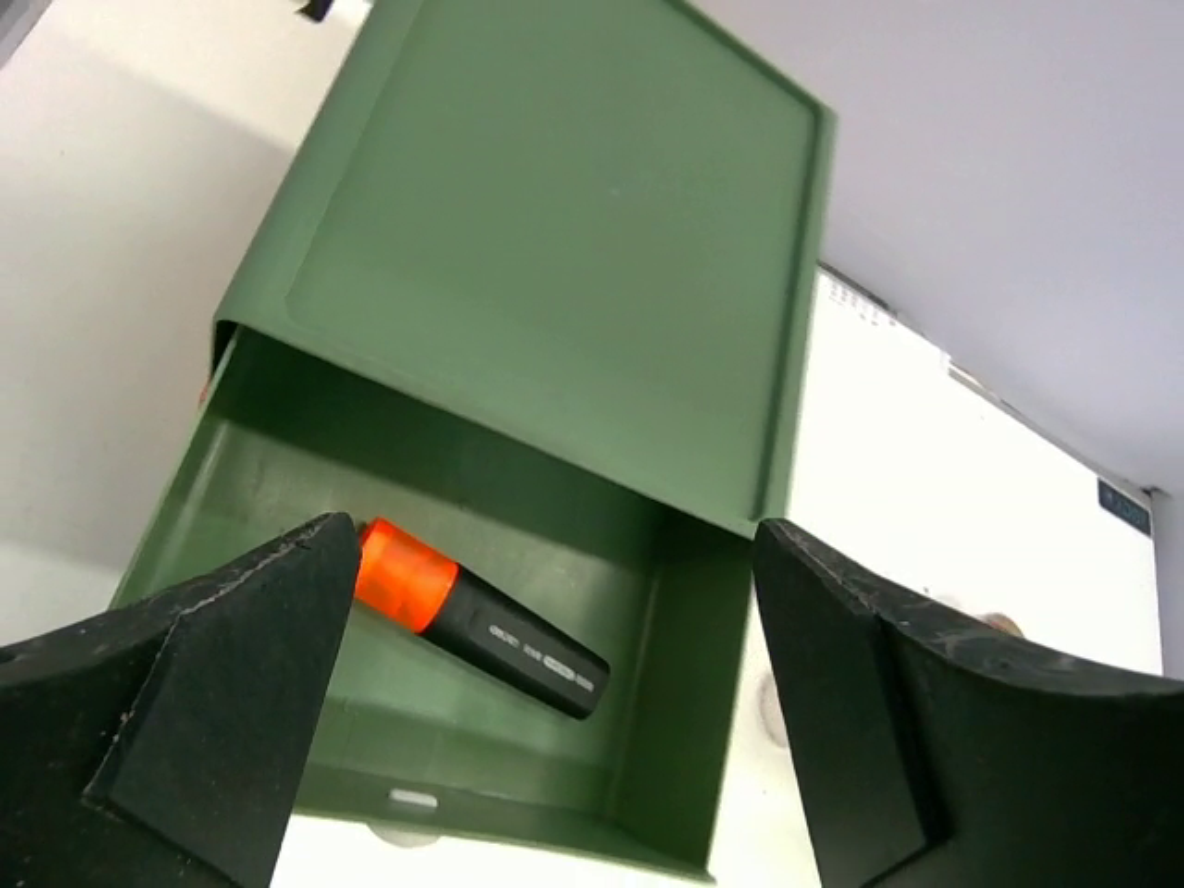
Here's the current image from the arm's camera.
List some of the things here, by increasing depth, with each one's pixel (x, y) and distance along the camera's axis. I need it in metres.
green box: [528, 291], 0.219 m
orange and black marker: [426, 592], 0.238 m

